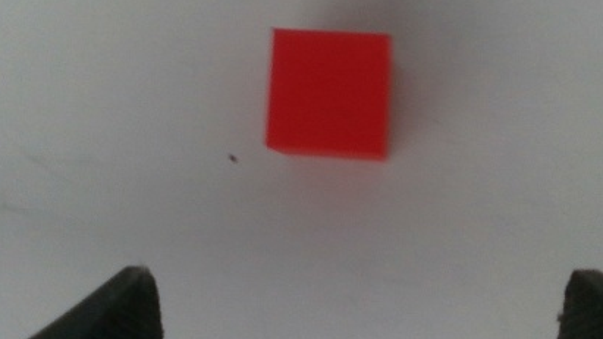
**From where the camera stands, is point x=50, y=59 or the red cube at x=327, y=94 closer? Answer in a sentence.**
Of the red cube at x=327, y=94 and point x=50, y=59, the one nearer the lens is the red cube at x=327, y=94.

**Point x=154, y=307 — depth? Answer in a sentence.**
Measured from the camera, point x=154, y=307 is 11.8 cm away.

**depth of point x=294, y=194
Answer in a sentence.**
From the viewpoint of this photo, point x=294, y=194 is 32.4 cm away.

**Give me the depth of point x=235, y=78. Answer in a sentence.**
The estimated depth of point x=235, y=78 from the camera is 32.9 cm.

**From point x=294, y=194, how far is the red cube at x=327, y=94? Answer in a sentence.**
The distance from point x=294, y=194 to the red cube at x=327, y=94 is 6.6 cm.

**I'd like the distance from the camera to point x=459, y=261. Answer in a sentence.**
The z-distance from the camera to point x=459, y=261 is 31.3 cm.

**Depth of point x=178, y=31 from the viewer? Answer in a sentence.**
Point x=178, y=31 lies at roughly 33.3 cm from the camera.

